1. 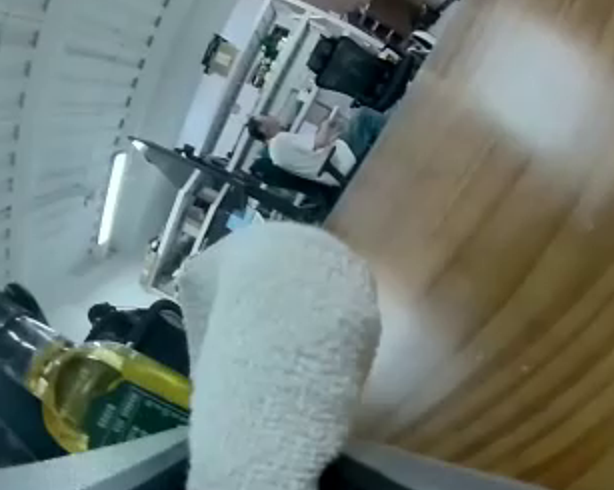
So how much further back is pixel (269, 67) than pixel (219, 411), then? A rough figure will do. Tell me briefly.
About 284 centimetres.

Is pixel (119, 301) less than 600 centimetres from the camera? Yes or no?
yes

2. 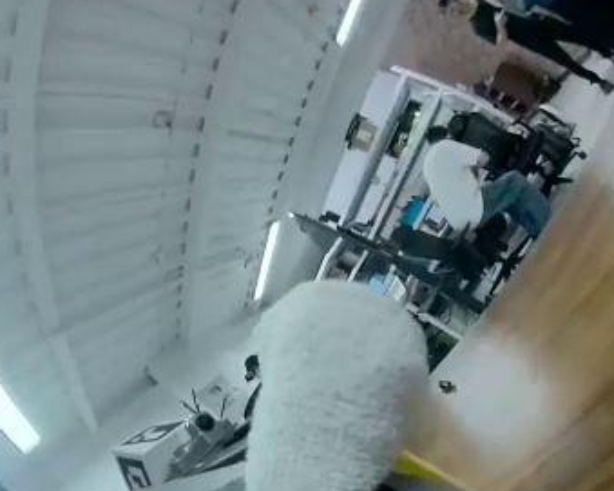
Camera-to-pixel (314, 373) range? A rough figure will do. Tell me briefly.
Depth: 7 centimetres.

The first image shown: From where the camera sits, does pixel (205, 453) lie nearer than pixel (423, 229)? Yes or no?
yes

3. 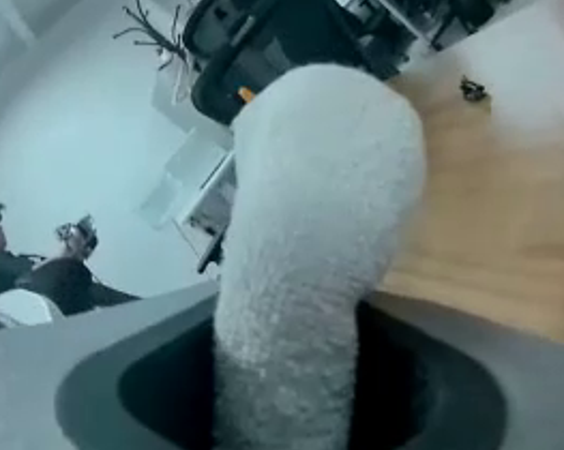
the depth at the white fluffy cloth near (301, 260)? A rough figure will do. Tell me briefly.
The white fluffy cloth near (301, 260) sits about 8 centimetres away.

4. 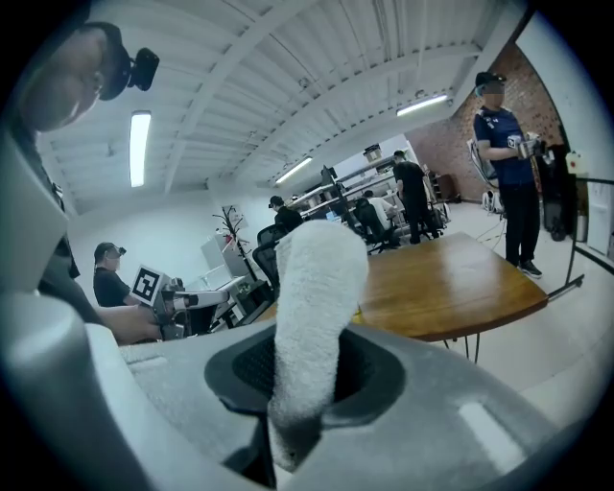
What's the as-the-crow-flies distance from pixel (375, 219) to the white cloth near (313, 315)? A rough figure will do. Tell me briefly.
Best guess: 251 centimetres.

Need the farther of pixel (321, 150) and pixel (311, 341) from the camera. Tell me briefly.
I'd go with pixel (321, 150).

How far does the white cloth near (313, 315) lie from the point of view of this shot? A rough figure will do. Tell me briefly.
Estimated at 8 centimetres.

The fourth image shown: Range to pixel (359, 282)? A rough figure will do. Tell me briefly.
Depth: 8 centimetres.

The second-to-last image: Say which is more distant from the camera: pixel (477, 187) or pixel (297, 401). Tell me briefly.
Pixel (477, 187) is further away.

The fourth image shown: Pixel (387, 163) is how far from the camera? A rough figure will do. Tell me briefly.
I'd estimate 291 centimetres.

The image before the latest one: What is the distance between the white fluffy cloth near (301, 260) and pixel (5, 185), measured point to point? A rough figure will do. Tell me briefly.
About 316 centimetres.

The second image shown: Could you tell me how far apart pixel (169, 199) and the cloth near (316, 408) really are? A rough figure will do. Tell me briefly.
It's about 269 centimetres.

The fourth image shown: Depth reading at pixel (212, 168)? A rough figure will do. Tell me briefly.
Estimated at 244 centimetres.

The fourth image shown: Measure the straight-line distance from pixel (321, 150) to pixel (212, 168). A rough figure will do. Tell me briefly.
Looks like 266 centimetres.

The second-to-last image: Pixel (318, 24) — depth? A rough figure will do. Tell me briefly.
I'd estimate 79 centimetres.

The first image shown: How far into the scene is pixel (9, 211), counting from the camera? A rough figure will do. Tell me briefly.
Close to 191 centimetres.

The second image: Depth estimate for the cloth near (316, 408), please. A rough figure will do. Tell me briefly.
The camera is 6 centimetres from the cloth near (316, 408).

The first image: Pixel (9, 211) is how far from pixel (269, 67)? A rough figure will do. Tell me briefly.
About 286 centimetres, straight-line.

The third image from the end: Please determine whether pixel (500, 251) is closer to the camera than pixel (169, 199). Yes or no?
yes

